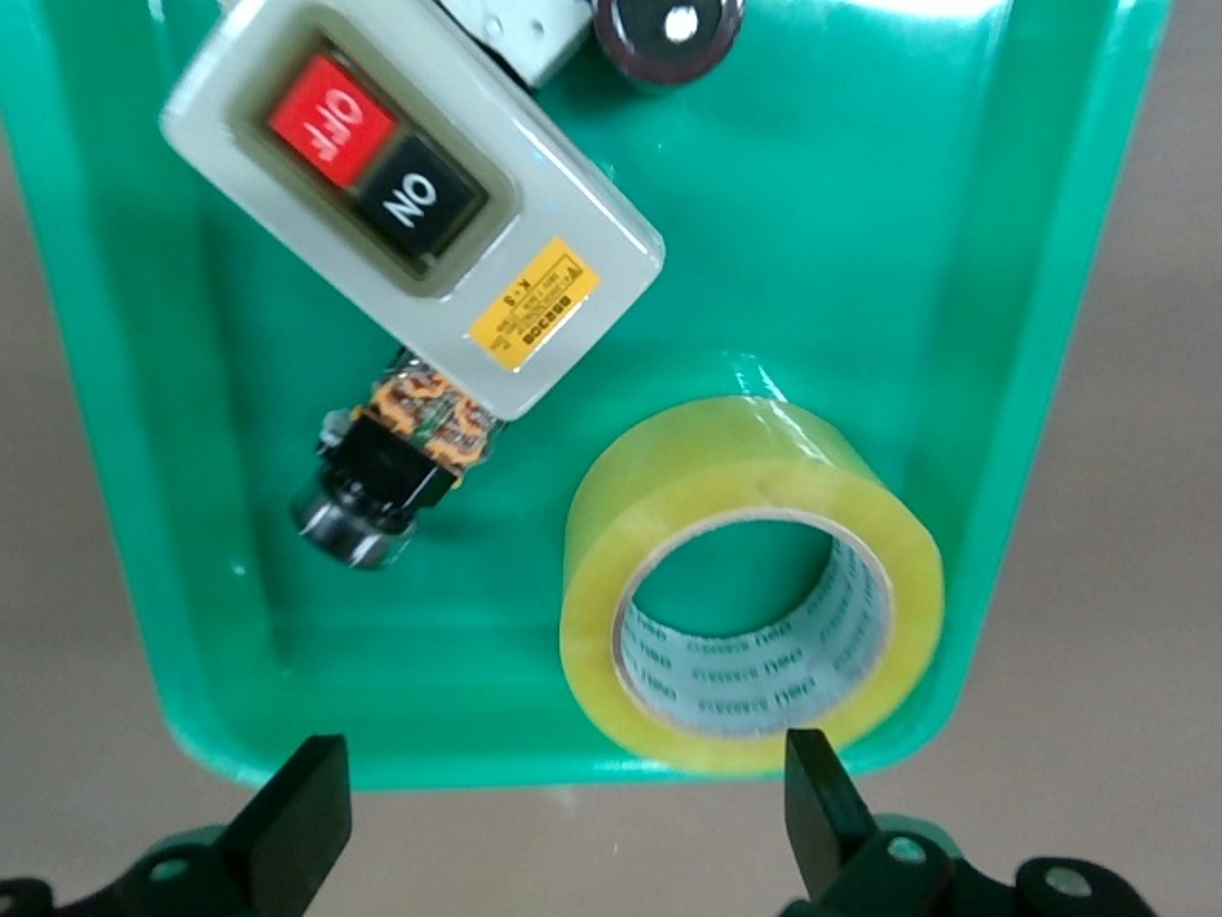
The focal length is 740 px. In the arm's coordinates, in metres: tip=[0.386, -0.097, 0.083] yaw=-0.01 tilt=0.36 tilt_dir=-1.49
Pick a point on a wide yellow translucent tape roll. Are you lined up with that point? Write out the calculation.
Wide yellow translucent tape roll: pixel (701, 705)
Going straight down, the gripper lands at: (572, 627)
Gap right in the image ≈ 0.039 m
Gap up in the image ≈ -0.048 m
Image right, in the arm's axes = (cos(yaw), sin(yaw)) = (cos(-0.01), sin(-0.01)) = (1.000, -0.010)
Image up, in the arm's axes = (-sin(yaw), cos(yaw)) = (0.010, 1.000)
Move = gap right · image right + gap up · image up = 0.039 · (1.000, -0.010) + (-0.048) · (0.010, 1.000) = (0.039, -0.048) m
Goal = tip + move = (0.386, -0.097) + (0.039, -0.048) = (0.425, -0.145) m
Distance to move = √(0.039² + (-0.048)²) = 0.062 m
Lined up (within 0.02 m)? 0.062 ≥ 0.02, so no
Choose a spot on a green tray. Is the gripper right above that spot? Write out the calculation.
Green tray: pixel (875, 195)
Going straight down, the gripper lands at: (572, 627)
Gap right in the image ≈ 0.089 m
Gap up in the image ≈ 0.104 m
Image right, in the arm's axes = (cos(yaw), sin(yaw)) = (cos(-0.01), sin(-0.01)) = (1.000, -0.010)
Image up, in the arm's axes = (-sin(yaw), cos(yaw)) = (0.010, 1.000)
Move = gap right · image right + gap up · image up = 0.089 · (1.000, -0.010) + 0.104 · (0.010, 1.000) = (0.090, 0.103) m
Goal = tip + move = (0.386, -0.097) + (0.090, 0.103) = (0.476, 0.006) m
Distance to move = √(0.090² + 0.103²) = 0.137 m
Lined up (within 0.02 m)? 0.137 ≥ 0.02, so no
